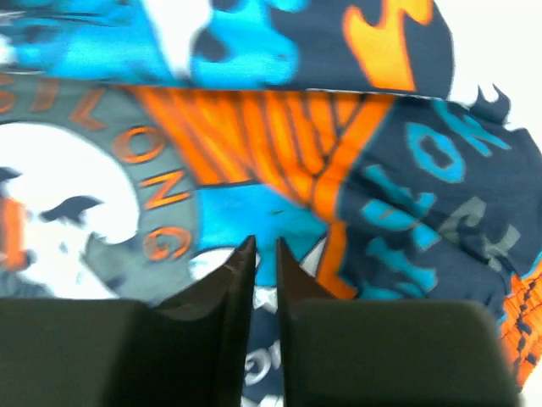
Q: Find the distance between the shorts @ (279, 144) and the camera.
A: 148mm
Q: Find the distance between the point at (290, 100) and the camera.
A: 141mm
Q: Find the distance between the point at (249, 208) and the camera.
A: 165mm
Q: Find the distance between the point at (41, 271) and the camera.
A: 167mm
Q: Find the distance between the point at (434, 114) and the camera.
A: 129mm
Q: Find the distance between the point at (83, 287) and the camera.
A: 167mm
